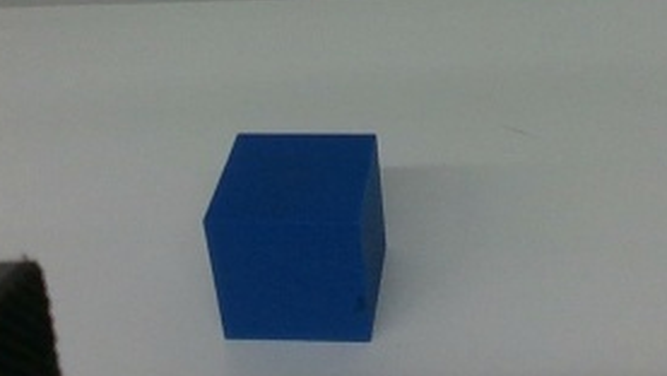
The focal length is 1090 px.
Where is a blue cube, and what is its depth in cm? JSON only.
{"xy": [294, 215], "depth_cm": 34.3}
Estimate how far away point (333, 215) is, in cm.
34.2
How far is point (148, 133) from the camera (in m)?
0.480
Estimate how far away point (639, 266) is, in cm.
39.3
